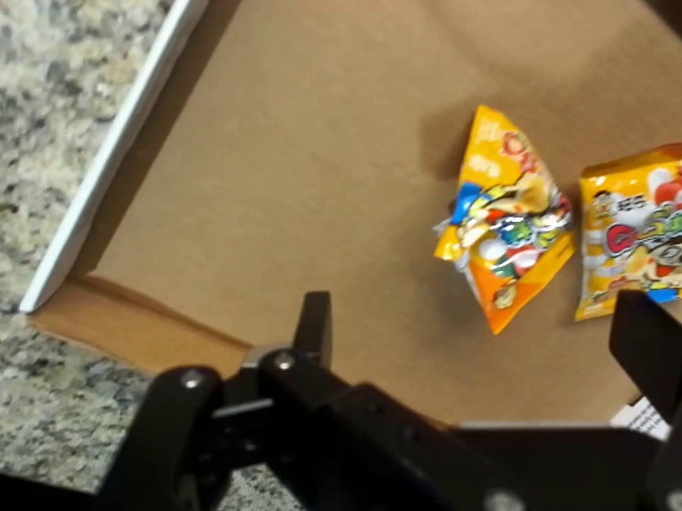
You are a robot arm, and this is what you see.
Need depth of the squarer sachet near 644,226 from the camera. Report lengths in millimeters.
~291mm
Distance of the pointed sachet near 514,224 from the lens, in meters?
~0.258m
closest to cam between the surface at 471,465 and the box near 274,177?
The surface at 471,465
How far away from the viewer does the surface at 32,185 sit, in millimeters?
~258mm
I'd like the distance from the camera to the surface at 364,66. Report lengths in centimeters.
~25.1cm
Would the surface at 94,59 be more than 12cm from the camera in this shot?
Yes
